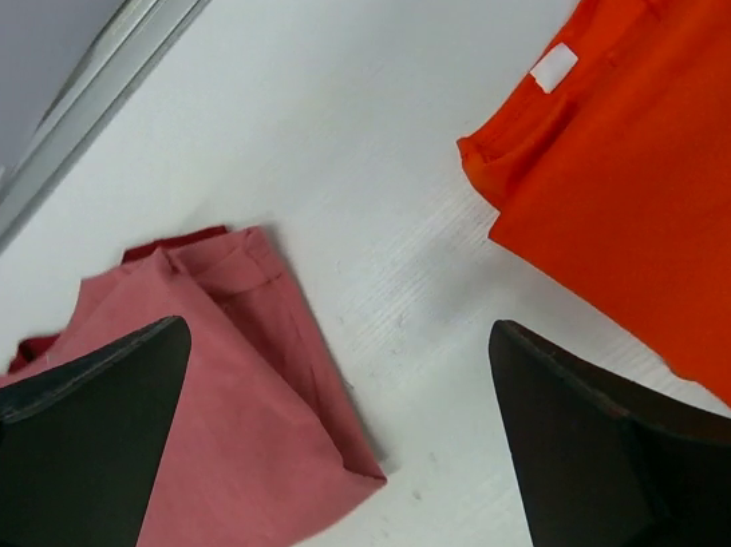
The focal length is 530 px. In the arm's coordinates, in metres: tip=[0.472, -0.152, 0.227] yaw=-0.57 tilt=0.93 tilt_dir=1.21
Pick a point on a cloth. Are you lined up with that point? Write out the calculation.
Cloth: at (637, 179)
Going straight down, the gripper lands at: (433, 299)
Error right in the image ≈ 0.113 m
Error up in the image ≈ 0.066 m
Image right, in the arm's axes = (cos(yaw), sin(yaw)) = (cos(-0.57), sin(-0.57)) = (0.842, -0.540)
Image up, in the arm's axes = (-sin(yaw), cos(yaw)) = (0.540, 0.842)
Move = error right · image right + error up · image up = 0.113 · (0.842, -0.540) + 0.066 · (0.540, 0.842) = (0.131, -0.005) m
Target = tip + move = (0.472, -0.152) + (0.131, -0.005) = (0.603, -0.157) m
Distance to move = √(0.131² + (-0.005)²) = 0.131 m
Lined up (within 0.02 m)? 0.131 ≥ 0.02, so no
